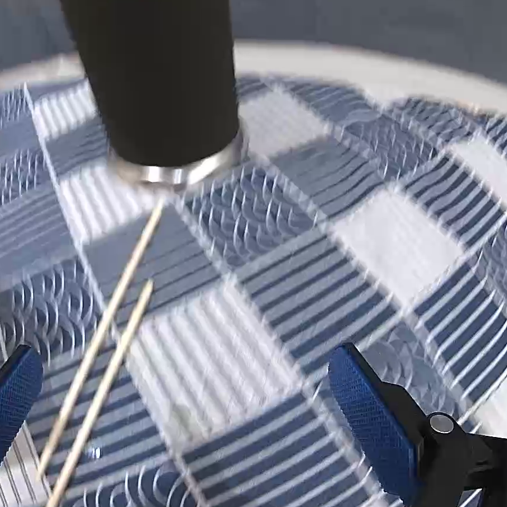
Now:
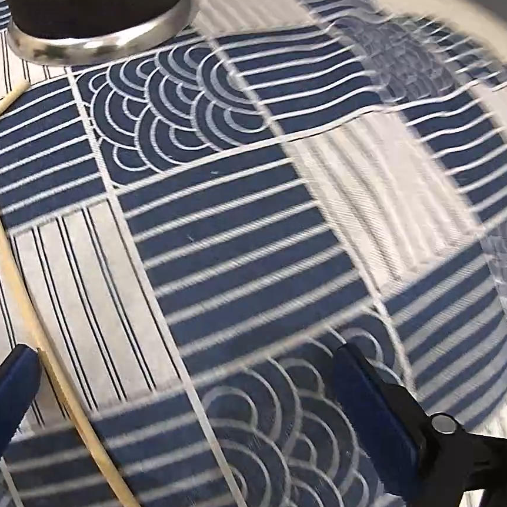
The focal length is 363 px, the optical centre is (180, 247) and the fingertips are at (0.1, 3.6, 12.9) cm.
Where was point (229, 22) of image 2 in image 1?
[273, 143]
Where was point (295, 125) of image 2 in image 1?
[332, 210]
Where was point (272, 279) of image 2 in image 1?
[334, 315]
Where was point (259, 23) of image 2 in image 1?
[294, 141]
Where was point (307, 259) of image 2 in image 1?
[352, 298]
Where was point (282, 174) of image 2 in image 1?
[329, 247]
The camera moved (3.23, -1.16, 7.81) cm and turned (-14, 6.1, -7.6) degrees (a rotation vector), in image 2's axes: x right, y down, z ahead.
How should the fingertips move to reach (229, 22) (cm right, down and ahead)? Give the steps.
Same point in image 1: (273, 143)
Lens distortion: too large to triangulate
Depth by eye ≈ 17.5 cm
Right of the camera ≈ 2.7 cm
Down from the camera ≈ -12.7 cm
From the fingertips = (right, down, depth) − fingertips = (2.7, -12.7, 17.5) − (0.1, 3.6, 12.9) = (2.6, -16.3, 4.6) cm
Between the fingers? no
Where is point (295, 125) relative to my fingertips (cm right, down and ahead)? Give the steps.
Same point in image 1: (332, 210)
Lens distortion: too large to triangulate
Depth by eye ≈ 14.7 cm
Right of the camera ≈ 5.0 cm
Down from the camera ≈ -5.4 cm
From the fingertips = (right, down, depth) − fingertips = (5.0, -5.4, 14.7) − (0.1, 3.6, 12.9) = (4.9, -9.0, 1.8) cm
Between the fingers? no
